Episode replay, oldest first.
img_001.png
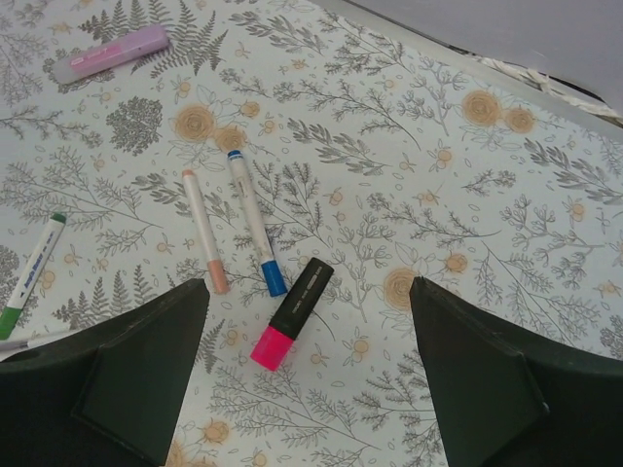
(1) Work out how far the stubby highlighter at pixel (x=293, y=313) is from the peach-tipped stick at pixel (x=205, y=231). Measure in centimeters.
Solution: roughly 11.1 centimetres
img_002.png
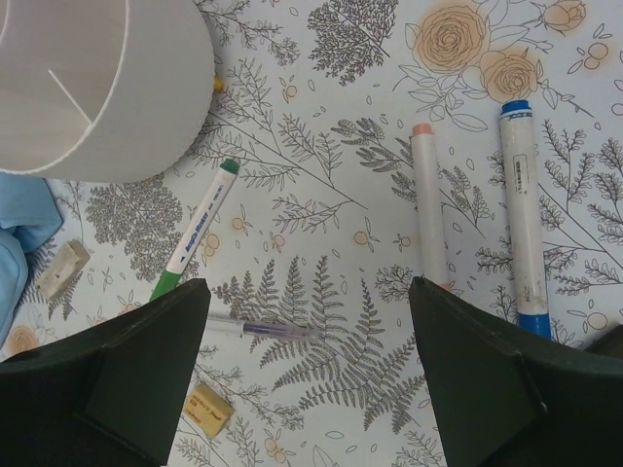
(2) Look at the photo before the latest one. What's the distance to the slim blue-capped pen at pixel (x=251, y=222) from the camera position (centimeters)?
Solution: roughly 35.2 centimetres
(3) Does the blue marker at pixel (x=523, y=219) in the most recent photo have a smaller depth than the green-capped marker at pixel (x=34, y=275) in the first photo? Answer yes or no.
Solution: yes
